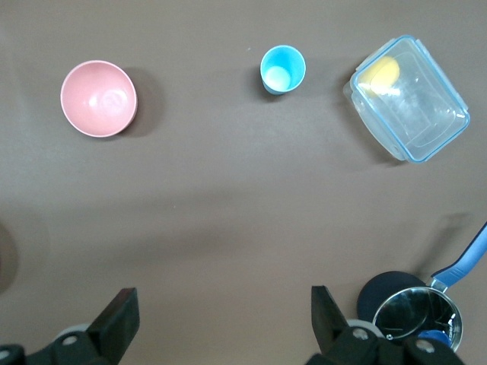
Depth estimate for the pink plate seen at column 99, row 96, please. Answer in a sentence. From where the picture was taken, the pink plate seen at column 99, row 96 is about 22.5 in away.
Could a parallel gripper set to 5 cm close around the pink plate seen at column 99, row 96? Nope.
